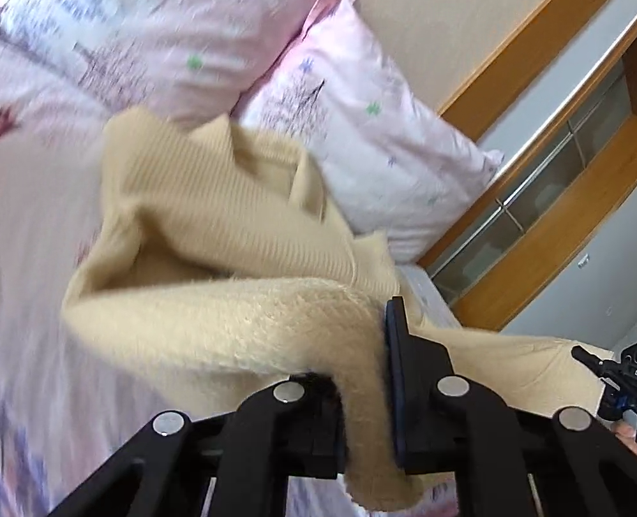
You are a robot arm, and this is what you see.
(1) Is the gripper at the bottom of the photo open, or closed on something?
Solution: It is closed on a fold of the fabric.
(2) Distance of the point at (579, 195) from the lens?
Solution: 1680 mm.
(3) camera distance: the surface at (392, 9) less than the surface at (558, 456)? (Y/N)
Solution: N.
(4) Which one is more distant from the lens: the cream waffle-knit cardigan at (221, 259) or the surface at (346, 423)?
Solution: The cream waffle-knit cardigan at (221, 259).
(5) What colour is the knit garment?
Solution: Cream or pale yellow
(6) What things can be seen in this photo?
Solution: A knit garment, pillows, a bed, wood-framed furniture and grippers
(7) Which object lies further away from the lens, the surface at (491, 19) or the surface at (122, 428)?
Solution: The surface at (491, 19).
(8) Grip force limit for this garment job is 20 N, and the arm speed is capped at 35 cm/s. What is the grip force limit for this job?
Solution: The grip force limit is 20 N.
